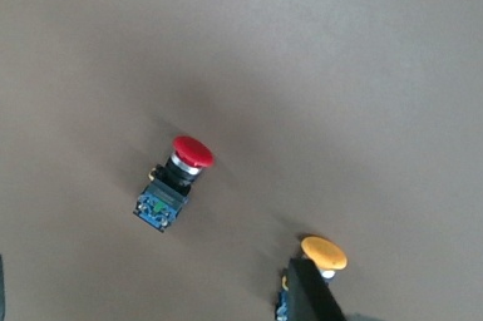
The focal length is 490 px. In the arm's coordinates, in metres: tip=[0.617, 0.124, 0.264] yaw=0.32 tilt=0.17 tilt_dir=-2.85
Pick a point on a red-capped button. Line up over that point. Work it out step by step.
Red-capped button: pixel (188, 148)
Spot straight below the gripper: (218, 128)
Gap right in the image ≈ -0.022 m
Gap up in the image ≈ -0.014 m
Image right, in the arm's axes = (cos(yaw), sin(yaw)) = (cos(0.32), sin(0.32)) = (0.949, 0.315)
Image up, in the arm's axes = (-sin(yaw), cos(yaw)) = (-0.315, 0.949)
Move = gap right × image right + gap up × image up = -0.022 × (0.949, 0.315) + (-0.014) × (-0.315, 0.949) = (-0.016, -0.020) m
New position = tip + move = (0.617, 0.124) + (-0.016, -0.020) = (0.601, 0.104) m
Length of the move = √((-0.016)² + (-0.020)²) = 0.026 m
Lined up before the move (within 0.02 m)? 0.026 ≥ 0.02, so no
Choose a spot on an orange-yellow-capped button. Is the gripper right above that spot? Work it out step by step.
Orange-yellow-capped button: pixel (328, 257)
Spot straight below the gripper: (218, 128)
Gap right in the image ≈ 0.093 m
Gap up in the image ≈ -0.100 m
Image right, in the arm's axes = (cos(yaw), sin(yaw)) = (cos(0.32), sin(0.32)) = (0.949, 0.315)
Image up, in the arm's axes = (-sin(yaw), cos(yaw)) = (-0.315, 0.949)
Move = gap right × image right + gap up × image up = 0.093 × (0.949, 0.315) + (-0.100) × (-0.315, 0.949) = (0.120, -0.066) m
New position = tip + move = (0.617, 0.124) + (0.120, -0.066) = (0.737, 0.058) m
Length of the move = √(0.120² + (-0.066)²) = 0.137 m
Lined up (within 0.02 m)? 0.137 ≥ 0.02, so no
